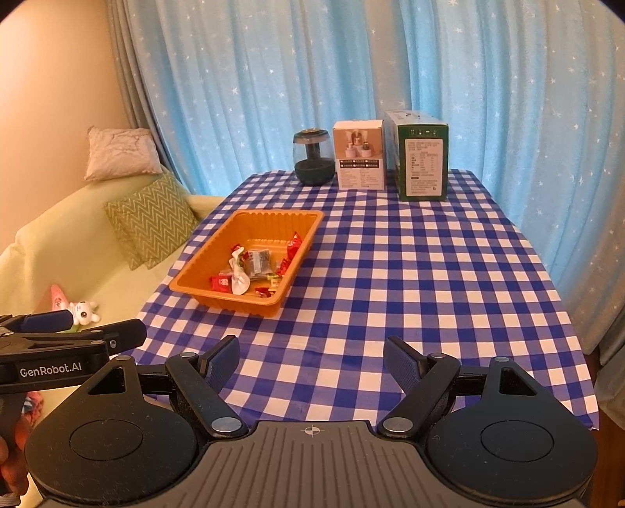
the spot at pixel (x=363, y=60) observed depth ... 0.84 m.
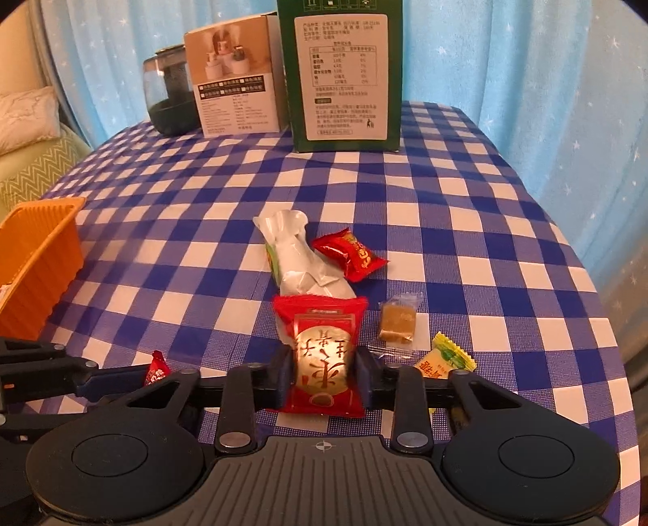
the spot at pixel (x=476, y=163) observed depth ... 0.31 m.
